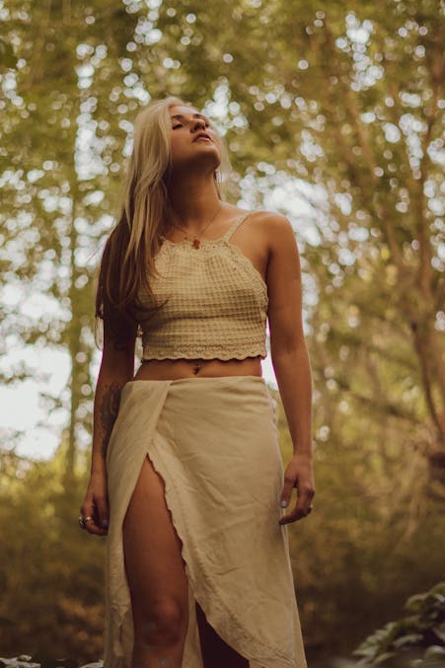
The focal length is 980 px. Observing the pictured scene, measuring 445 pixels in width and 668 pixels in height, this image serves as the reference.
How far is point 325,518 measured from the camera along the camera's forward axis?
29.3 ft

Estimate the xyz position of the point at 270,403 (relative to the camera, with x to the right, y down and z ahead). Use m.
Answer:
(0.14, 0.20, 2.88)

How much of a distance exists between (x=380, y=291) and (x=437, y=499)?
1788mm

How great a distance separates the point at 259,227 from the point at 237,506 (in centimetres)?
87

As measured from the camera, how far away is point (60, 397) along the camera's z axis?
29.6 feet

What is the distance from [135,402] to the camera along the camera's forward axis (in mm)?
2824

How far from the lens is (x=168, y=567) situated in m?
2.56

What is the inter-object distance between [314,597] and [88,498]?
6671 millimetres

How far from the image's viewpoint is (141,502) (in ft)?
8.68

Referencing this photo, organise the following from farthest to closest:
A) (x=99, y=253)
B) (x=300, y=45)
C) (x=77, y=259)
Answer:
(x=77, y=259) → (x=300, y=45) → (x=99, y=253)

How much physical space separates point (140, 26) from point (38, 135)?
1205 millimetres

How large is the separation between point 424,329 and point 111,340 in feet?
15.3

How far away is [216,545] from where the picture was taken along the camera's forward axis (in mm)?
2643

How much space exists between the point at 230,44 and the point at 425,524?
4.84 m

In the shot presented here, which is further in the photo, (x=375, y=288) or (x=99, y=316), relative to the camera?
(x=375, y=288)

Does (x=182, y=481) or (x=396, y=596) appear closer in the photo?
(x=182, y=481)

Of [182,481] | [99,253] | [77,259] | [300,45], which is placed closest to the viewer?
[182,481]

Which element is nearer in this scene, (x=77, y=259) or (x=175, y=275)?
(x=175, y=275)

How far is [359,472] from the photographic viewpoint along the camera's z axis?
10.0m

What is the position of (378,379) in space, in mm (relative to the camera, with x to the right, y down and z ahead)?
(1479, 433, 9417)

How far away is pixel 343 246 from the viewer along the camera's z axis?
797 cm

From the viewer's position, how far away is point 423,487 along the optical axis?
8140mm

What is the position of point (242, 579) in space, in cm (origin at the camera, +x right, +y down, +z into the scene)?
(5, 66, 265)
